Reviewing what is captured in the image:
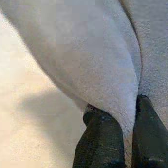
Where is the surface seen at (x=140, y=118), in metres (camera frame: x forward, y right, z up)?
(0.067, 0.020, -0.012)

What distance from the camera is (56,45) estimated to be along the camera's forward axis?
0.279 ft

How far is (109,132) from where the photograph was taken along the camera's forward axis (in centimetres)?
6.6

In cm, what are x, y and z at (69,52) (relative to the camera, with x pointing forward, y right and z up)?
(8.2, -0.6, 1.3)

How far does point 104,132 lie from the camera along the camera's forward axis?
66 millimetres

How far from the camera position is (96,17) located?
3.30 inches

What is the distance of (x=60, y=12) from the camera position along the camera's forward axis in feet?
0.288

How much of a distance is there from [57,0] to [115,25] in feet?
0.093

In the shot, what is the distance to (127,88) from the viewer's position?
7.4 centimetres

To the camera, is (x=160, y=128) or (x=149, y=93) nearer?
(x=160, y=128)

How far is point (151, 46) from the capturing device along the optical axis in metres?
0.090

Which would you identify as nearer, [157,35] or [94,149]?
[94,149]

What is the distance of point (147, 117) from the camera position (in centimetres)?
6.8

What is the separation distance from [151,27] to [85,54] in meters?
0.035

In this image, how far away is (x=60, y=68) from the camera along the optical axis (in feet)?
0.277

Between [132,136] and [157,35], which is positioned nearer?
[132,136]

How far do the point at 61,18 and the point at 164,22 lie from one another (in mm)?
47

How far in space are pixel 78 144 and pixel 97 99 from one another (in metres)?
0.018

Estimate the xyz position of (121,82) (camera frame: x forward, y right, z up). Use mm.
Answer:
(75, 14, 0)

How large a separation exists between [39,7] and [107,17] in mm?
32

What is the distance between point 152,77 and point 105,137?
42 millimetres
